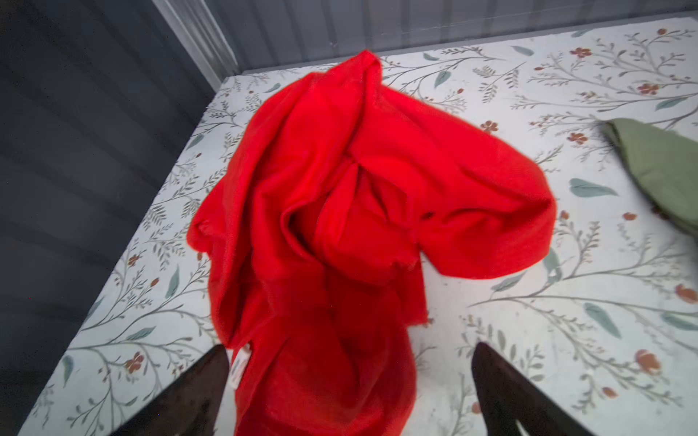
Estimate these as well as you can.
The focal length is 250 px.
* **axial distance tip to the cloth located at x=359, y=189:** 0.103 m
* **the cloth located at x=359, y=189 L-R distance from jaws:** 0.009 m right
